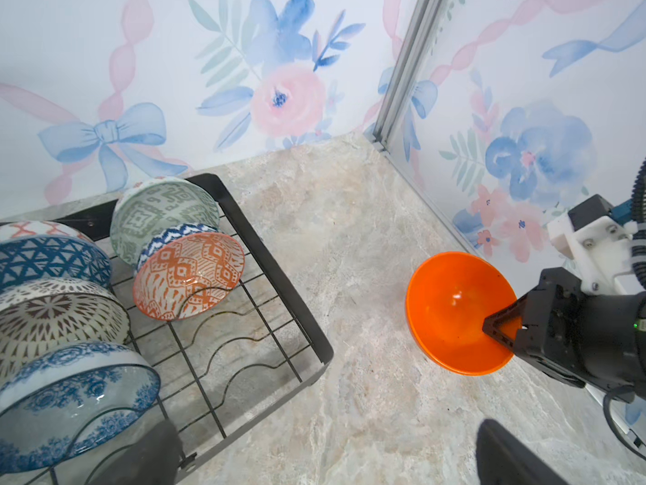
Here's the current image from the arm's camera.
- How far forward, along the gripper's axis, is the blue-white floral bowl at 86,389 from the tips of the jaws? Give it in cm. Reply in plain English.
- 15 cm or so.
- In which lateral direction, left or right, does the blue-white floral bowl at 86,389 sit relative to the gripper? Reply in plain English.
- I'd say left.
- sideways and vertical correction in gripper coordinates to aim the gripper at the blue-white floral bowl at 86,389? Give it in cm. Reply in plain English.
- It's 23 cm to the left and 15 cm down.
